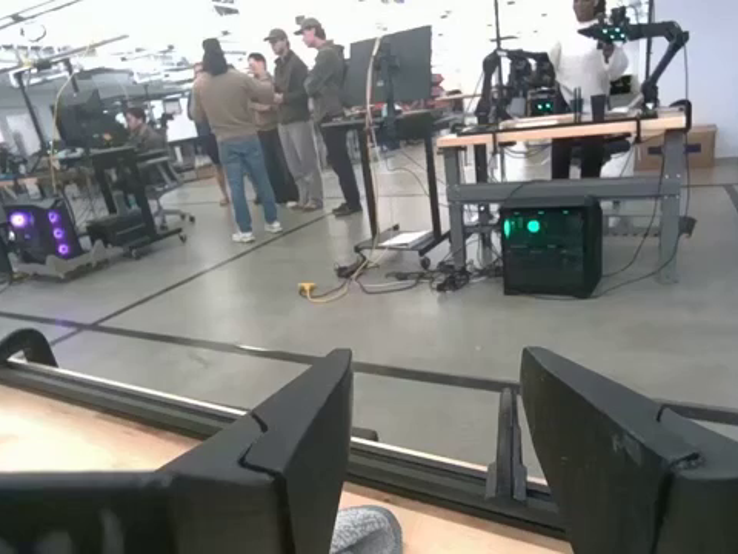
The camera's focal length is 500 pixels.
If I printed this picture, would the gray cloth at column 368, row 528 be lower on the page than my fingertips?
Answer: Yes.
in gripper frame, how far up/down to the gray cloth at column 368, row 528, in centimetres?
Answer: The gripper should go 17.2 cm down.
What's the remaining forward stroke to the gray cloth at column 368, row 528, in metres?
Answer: Approx. 0.116 m.
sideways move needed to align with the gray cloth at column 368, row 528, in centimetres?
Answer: Looks like 2.3 cm left.
